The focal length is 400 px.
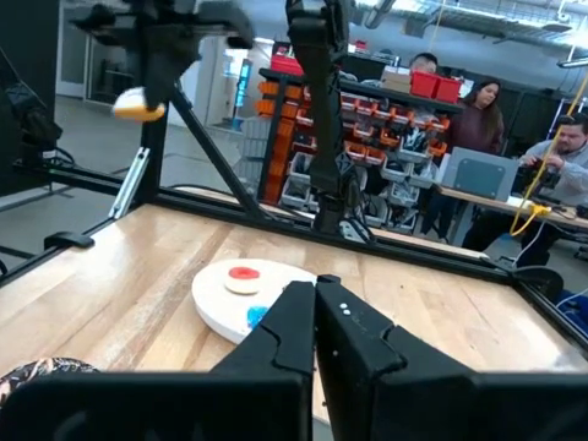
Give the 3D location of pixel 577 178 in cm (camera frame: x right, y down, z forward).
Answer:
(164.5, -24.6, 236.7)

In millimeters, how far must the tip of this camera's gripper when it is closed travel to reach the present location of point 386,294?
521

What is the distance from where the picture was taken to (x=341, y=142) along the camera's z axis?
2.246 ft

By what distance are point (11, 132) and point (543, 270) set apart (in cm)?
293.0

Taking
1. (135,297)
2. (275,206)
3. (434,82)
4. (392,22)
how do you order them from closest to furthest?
(135,297) → (275,206) → (434,82) → (392,22)

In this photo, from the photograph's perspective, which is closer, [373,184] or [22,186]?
[373,184]

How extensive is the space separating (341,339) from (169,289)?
17.25 inches

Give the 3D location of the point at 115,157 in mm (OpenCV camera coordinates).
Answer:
(-1424, -504, 3078)

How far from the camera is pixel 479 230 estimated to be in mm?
2839

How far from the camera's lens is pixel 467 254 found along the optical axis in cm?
83.5

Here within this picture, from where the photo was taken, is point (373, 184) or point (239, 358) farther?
point (373, 184)

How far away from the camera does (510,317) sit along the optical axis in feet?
2.050

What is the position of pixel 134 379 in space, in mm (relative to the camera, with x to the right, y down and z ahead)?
(-14, 14, 34)

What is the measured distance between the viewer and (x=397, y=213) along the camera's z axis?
7.479 feet

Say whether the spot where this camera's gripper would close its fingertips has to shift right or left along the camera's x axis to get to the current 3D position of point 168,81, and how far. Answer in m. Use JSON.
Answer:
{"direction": "left", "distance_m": 0.126}

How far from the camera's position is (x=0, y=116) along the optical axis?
234.2 centimetres

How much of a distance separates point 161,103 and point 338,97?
0.340 meters

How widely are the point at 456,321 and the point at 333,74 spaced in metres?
0.402

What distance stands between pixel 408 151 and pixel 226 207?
162.7cm

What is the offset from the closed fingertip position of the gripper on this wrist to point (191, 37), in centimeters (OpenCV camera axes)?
(-10.1, -19.1, 25.7)

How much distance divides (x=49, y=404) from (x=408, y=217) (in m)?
2.313

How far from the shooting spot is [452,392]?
3.9cm

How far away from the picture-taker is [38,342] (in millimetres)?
343

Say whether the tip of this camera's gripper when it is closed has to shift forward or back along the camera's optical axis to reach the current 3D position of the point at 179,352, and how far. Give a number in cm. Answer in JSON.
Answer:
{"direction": "forward", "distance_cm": 26.7}

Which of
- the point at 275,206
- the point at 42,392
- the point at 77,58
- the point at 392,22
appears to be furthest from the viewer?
the point at 392,22

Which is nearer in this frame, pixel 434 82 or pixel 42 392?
pixel 42 392

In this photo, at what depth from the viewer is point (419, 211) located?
2296 mm
